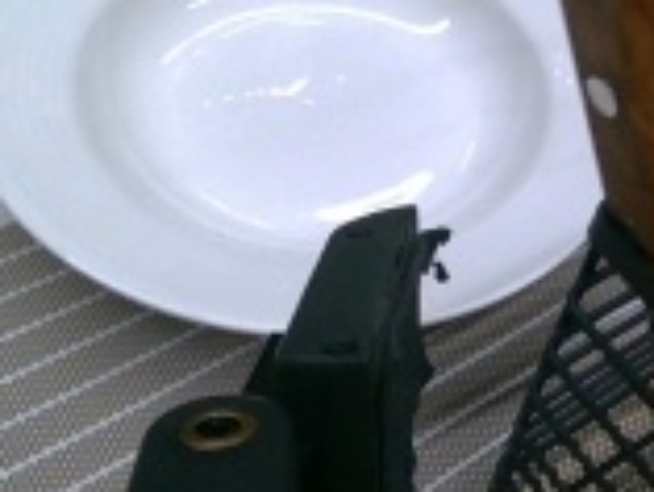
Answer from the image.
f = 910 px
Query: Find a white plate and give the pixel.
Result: [247, 56]
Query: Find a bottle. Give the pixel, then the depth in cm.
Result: can't see any bottle
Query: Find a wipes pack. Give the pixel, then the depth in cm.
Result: not in the image
